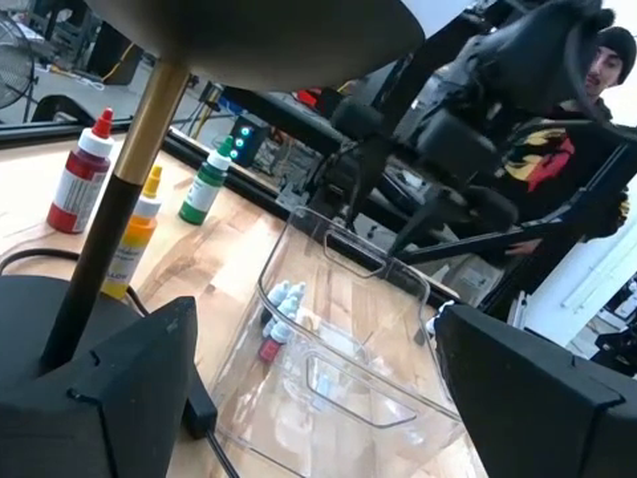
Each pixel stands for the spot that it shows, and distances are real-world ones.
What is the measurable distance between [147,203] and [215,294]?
5.52 inches

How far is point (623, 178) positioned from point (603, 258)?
2.214m

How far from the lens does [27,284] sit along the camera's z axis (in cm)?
26.5

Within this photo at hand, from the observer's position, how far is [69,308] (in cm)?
20.6

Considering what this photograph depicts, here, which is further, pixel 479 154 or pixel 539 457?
pixel 479 154

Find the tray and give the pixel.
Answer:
(345, 347)

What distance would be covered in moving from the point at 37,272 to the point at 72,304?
0.165 m

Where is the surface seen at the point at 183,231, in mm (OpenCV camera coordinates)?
(-171, -9, 531)

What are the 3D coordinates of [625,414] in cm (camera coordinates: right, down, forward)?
(4.1, 2.4, 6.0)

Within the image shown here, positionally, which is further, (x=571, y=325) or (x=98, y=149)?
(x=571, y=325)

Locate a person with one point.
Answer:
(601, 56)

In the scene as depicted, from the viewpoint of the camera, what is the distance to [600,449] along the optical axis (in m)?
0.063

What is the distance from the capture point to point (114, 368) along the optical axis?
64 millimetres

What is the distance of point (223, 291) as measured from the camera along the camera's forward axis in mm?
459

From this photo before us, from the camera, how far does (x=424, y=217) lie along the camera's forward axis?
1.344ft

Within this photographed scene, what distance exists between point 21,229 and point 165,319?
368mm

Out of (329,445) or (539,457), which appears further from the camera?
(329,445)

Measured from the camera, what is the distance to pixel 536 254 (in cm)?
77.9

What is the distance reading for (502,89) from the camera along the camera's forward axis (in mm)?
340
